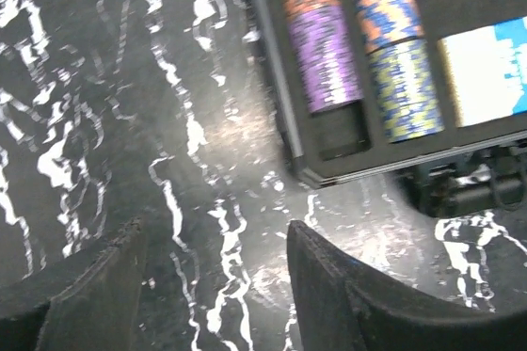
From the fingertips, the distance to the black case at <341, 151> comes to 20.2 cm.
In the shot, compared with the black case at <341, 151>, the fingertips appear lower.
